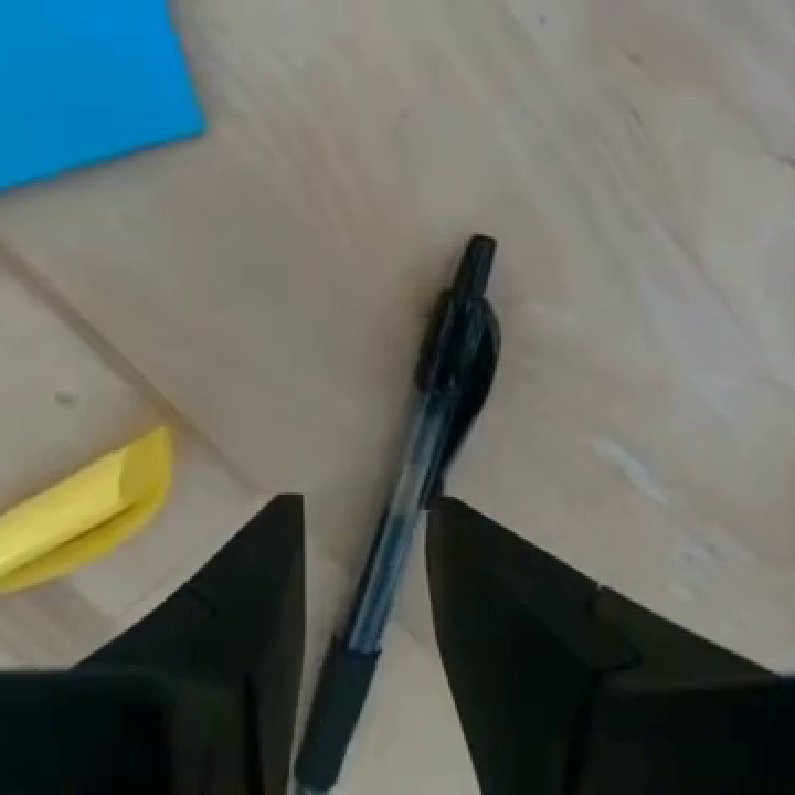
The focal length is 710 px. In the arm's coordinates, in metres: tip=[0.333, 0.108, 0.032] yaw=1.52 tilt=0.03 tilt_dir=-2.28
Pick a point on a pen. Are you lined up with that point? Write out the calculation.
Pen: pixel (458, 356)
Going straight down, the gripper lands at: (348, 426)
Offset right in the image: about 0.020 m
Offset up in the image: about 0.016 m
Image right, in the arm's axes = (cos(yaw), sin(yaw)) = (cos(1.52), sin(1.52)) = (0.051, 0.999)
Image up, in the arm's axes = (-sin(yaw), cos(yaw)) = (-0.999, 0.051)
Move = offset right * image right + offset up * image up = 0.020 * (0.051, 0.999) + 0.016 * (-0.999, 0.051) = (-0.015, 0.021) m
Goal = tip + move = (0.333, 0.108) + (-0.015, 0.021) = (0.318, 0.129) m
Distance to move = sqrt((-0.015)^2 + 0.021^2) = 0.026 m
Lined up (within 0.02 m)? 0.026 >= 0.02, so no
